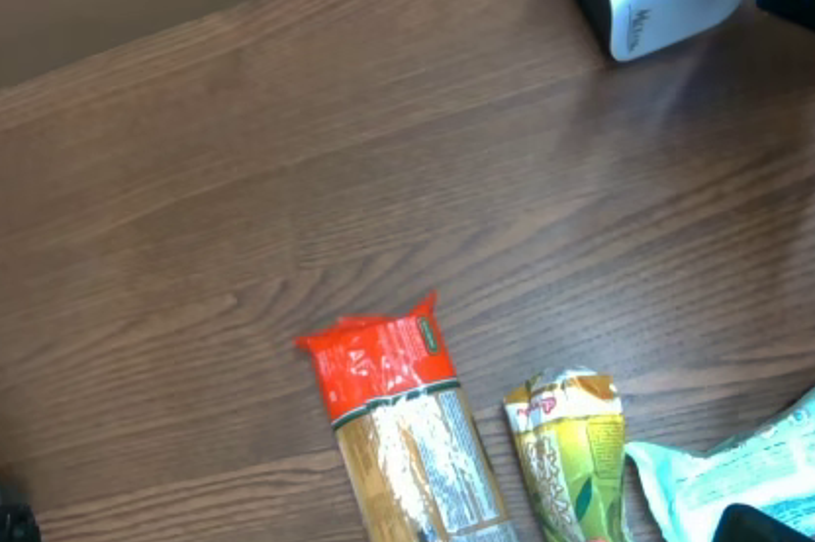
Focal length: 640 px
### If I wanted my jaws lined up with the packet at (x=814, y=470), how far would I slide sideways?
It's 23.0 cm right.

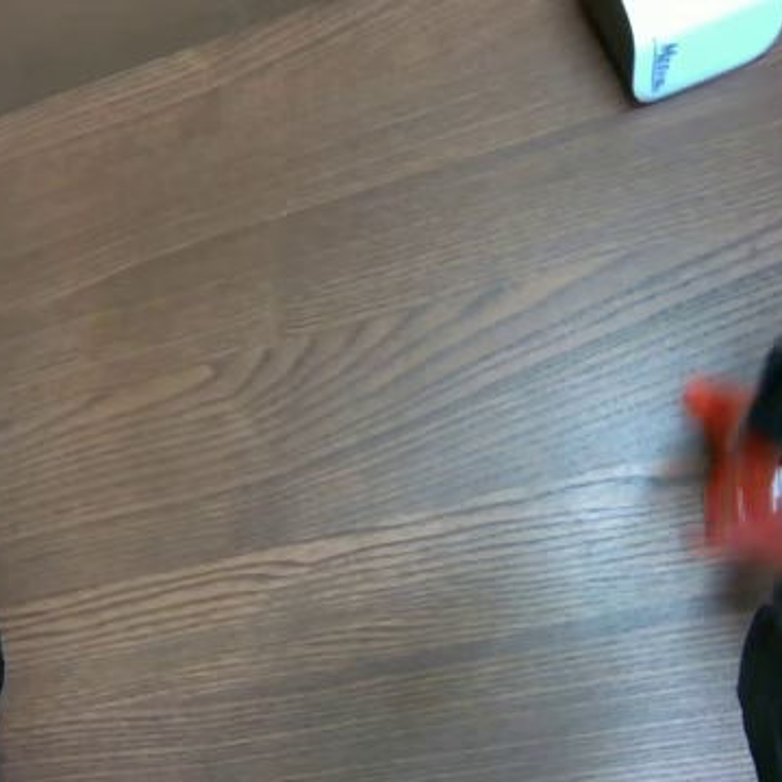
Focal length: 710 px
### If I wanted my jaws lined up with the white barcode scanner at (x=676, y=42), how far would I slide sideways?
It's 17.6 cm right.

